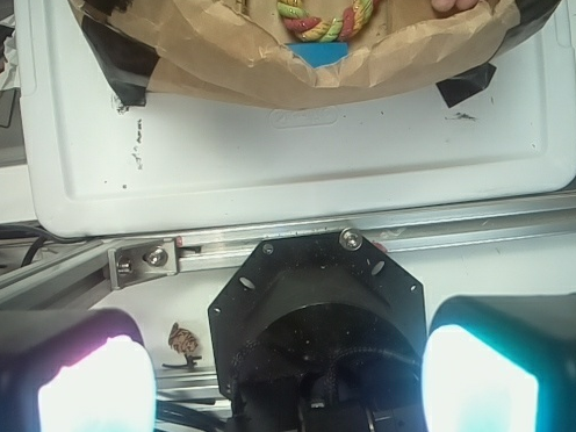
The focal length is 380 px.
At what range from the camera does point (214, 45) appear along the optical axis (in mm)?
148

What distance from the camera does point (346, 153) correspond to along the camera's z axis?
27.8cm

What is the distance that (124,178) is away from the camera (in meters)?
0.279

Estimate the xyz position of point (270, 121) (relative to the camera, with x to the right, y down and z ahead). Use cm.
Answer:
(-1.3, -6.9, 27.6)

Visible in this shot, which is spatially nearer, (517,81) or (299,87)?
(299,87)

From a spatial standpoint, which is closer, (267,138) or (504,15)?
(504,15)

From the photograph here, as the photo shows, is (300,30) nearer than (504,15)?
No

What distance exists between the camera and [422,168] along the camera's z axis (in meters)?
0.280

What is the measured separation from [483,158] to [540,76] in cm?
7.9

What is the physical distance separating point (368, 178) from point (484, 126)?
0.311 feet

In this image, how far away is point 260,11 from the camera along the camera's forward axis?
0.268m

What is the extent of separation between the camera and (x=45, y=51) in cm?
26.8

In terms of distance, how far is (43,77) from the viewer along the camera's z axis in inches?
10.62

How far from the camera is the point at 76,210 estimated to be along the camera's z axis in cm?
27.8

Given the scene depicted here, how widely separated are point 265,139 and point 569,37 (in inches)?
9.79

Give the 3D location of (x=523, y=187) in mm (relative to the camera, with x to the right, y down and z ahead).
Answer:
(174, -21, 281)

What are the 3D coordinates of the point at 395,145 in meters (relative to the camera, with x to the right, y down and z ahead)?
(0.078, -0.051, 0.278)

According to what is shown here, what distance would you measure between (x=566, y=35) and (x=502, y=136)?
0.322ft

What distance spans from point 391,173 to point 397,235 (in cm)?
4.5

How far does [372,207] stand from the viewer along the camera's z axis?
28.1 centimetres

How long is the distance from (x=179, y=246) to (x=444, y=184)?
0.200 meters
